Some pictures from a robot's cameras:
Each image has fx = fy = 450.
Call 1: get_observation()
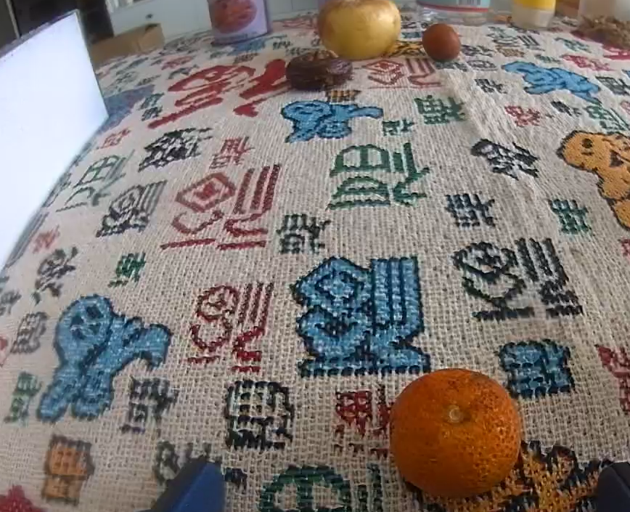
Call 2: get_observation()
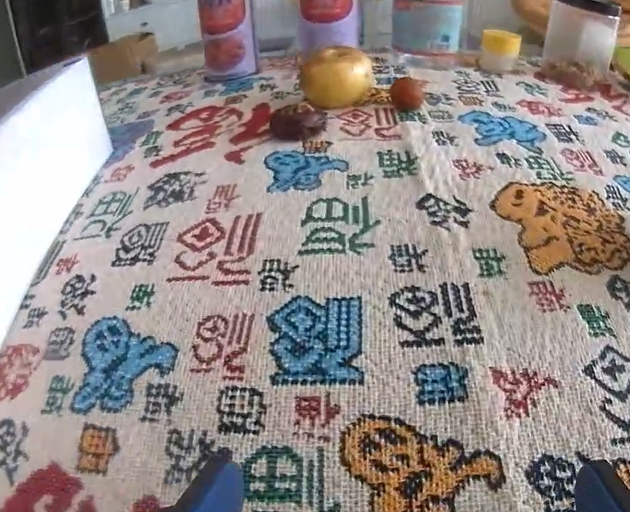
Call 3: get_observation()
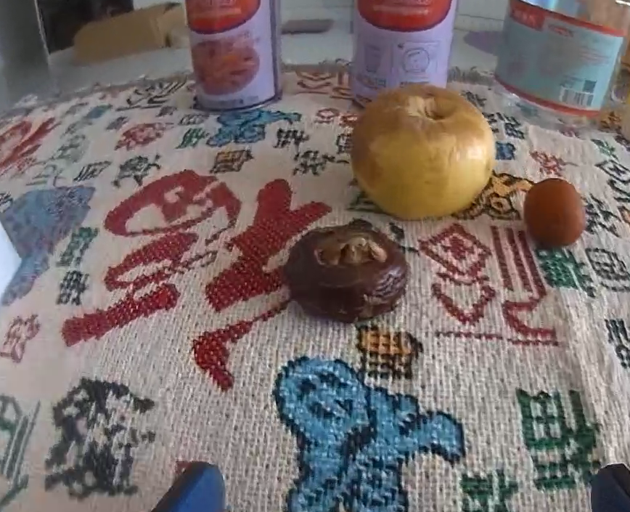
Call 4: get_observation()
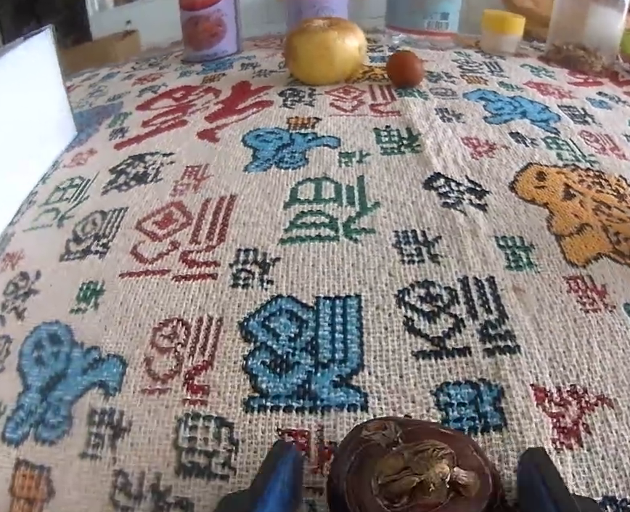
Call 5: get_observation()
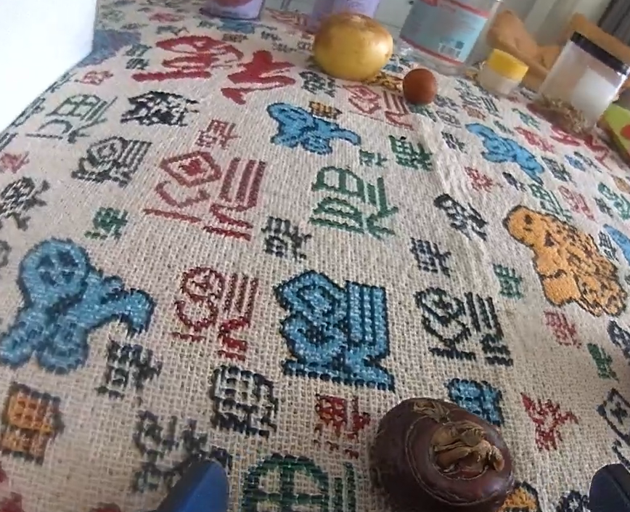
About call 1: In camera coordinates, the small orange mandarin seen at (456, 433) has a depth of 87 mm.
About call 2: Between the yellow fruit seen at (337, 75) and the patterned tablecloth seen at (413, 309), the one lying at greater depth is the yellow fruit.
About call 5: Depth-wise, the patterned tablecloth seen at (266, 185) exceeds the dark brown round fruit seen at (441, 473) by 110 mm.
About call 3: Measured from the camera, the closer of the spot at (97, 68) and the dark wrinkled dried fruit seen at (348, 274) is the dark wrinkled dried fruit seen at (348, 274).
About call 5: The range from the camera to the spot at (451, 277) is 199 mm.
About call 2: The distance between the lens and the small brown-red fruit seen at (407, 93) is 363 mm.
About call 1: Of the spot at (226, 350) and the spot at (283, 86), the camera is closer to the spot at (226, 350).
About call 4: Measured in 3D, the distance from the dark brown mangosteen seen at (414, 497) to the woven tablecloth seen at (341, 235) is 125 mm.
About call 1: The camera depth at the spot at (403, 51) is 342 mm.
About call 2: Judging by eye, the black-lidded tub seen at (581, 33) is 406 mm from the camera.
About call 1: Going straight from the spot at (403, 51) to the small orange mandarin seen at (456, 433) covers 333 mm.
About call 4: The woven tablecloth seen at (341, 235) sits 196 mm from the camera.
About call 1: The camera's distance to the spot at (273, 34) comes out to 439 mm.
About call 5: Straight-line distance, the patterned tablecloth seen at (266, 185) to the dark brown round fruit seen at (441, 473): 154 mm.
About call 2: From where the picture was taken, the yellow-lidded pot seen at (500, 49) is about 446 mm away.
